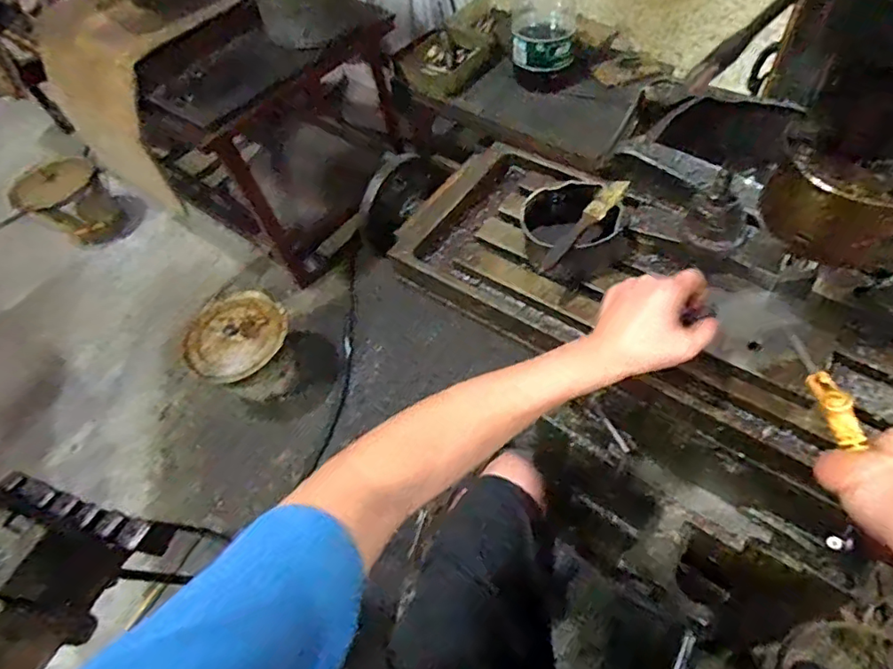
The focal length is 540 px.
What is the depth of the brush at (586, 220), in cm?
57.3
